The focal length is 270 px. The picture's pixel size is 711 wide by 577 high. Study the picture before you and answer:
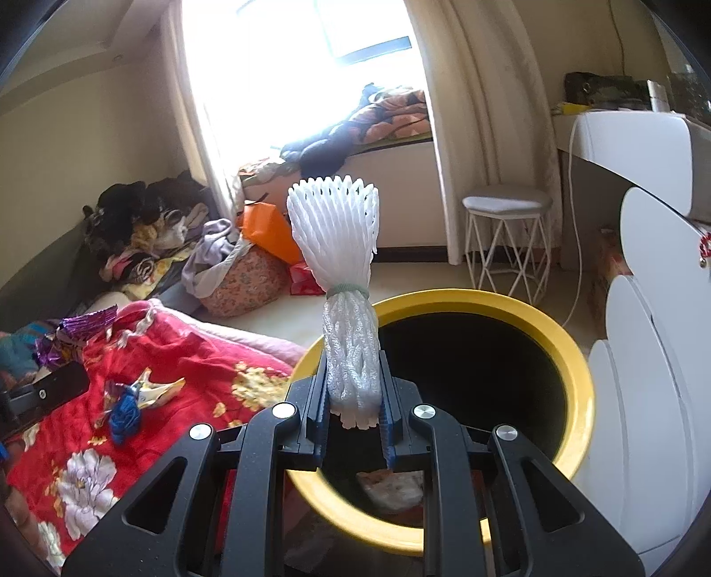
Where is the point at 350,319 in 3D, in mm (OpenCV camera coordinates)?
(-2, 12, 119)

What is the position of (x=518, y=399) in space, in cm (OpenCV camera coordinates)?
(18.2, 11.9, 24.6)

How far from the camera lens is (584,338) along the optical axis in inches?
27.62

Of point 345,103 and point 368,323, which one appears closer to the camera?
point 368,323

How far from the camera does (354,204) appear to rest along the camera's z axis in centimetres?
15.4

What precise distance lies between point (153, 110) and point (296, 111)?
1.57 metres

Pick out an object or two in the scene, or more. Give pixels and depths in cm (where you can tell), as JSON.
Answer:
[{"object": "flowered bag", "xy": [245, 284], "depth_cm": 142.4}, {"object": "white wire-legged stool", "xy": [507, 235]}, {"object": "bin", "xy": [573, 355], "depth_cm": 17.3}, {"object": "white foam fruit net", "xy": [340, 249]}]

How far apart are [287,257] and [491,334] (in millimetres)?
1418

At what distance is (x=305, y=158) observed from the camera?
4.480ft

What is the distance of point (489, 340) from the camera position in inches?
10.82

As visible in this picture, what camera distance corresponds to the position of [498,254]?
117.0 cm

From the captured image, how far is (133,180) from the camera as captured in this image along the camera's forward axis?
1.75 metres

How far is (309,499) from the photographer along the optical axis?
0.449ft

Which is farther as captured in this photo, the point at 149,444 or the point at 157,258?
the point at 157,258

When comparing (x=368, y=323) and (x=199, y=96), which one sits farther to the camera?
(x=199, y=96)

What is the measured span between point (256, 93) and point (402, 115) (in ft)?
5.35

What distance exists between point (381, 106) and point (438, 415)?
1393 mm

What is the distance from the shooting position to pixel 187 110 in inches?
52.47
